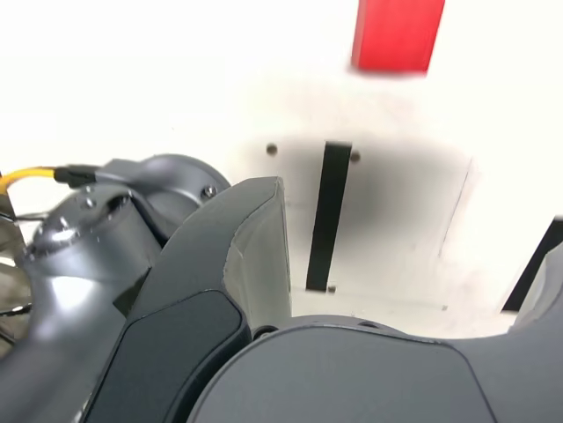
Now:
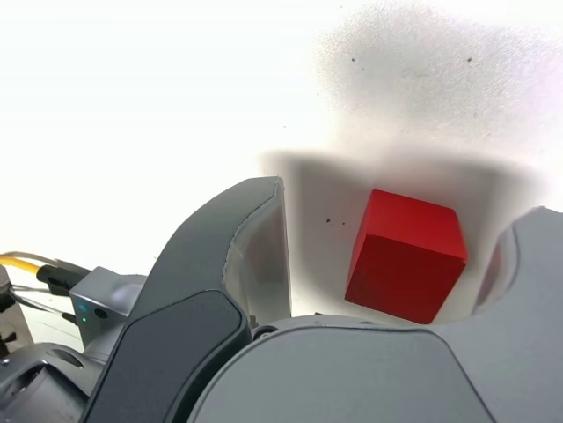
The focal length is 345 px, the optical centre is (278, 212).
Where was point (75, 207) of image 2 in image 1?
[88, 92]
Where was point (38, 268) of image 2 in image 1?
[53, 170]
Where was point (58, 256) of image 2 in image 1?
[70, 161]
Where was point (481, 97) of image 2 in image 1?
out of view
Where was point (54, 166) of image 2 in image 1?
[66, 47]
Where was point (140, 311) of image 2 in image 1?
on the gripper
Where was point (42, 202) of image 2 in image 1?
[52, 96]
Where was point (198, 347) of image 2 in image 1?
on the gripper
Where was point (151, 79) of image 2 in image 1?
out of view
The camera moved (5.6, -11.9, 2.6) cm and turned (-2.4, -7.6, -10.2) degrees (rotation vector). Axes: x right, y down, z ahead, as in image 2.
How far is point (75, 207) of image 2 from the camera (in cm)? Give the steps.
In image 1: (88, 92)
Lens distortion: small
With the camera's turn undone = (88, 92) rotated by (2.4, 7.6, 10.2) degrees = (165, 56)
Shift in y = 56 − 207 = -151 px
Pixels from centre = 56 − 212 = -156 px
Depth = (focal length × move down − pixels from centre × move ahead) ÷ shift = (345 × (-11.9) − (-156) × 2.6) ÷ (-151) = (-4105.5 − (-405.6)) ÷ (-151) = -3699.9 ÷ (-151) = 24.5 cm
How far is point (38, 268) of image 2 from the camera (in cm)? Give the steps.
In image 1: (53, 170)
Lens distortion: small
With the camera's turn undone = (53, 170) rotated by (2.4, 7.6, 10.2) degrees = (123, 126)
Shift in y = 126 − 268 = -142 px
Pixels from centre = 126 − 212 = -86 px
Depth = (focal length × move down − pixels from centre × move ahead) ÷ shift = (345 × (-11.9) − (-86) × 2.6) ÷ (-142) = (-4105.5 − (-223.6)) ÷ (-142) = -3881.9 ÷ (-142) = 27.3 cm
